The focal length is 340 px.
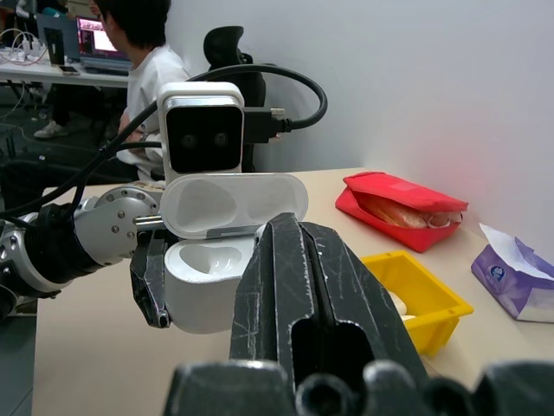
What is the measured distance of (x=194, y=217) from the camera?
0.158m

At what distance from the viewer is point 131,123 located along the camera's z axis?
0.230 metres

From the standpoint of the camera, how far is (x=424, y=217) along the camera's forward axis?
2.063ft

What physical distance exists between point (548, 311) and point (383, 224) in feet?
0.881

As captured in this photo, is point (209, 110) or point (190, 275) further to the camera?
point (209, 110)

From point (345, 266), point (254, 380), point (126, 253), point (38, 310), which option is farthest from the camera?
point (38, 310)

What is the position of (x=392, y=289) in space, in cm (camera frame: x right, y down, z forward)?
(16.9, 11.6, 47.9)

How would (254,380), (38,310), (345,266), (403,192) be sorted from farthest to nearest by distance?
(403,192), (38,310), (345,266), (254,380)

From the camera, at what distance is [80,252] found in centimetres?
26.9

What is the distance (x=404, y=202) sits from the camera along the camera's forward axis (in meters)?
0.626

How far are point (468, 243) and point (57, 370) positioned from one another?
0.697 metres

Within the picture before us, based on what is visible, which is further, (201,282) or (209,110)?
(209,110)

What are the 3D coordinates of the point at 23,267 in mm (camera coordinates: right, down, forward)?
(-194, 47, 262)

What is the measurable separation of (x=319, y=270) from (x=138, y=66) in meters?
1.251

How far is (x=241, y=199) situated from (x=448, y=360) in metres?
0.377

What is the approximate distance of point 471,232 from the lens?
716mm

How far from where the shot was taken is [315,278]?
66 millimetres

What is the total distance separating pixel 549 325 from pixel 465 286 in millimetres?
117

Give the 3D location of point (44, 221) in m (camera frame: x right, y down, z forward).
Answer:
(-0.176, 0.011, 0.260)

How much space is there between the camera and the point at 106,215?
0.853 ft

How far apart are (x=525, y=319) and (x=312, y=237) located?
1.861 feet

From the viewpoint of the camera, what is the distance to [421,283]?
44.5 centimetres

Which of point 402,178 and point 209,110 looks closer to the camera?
point 209,110
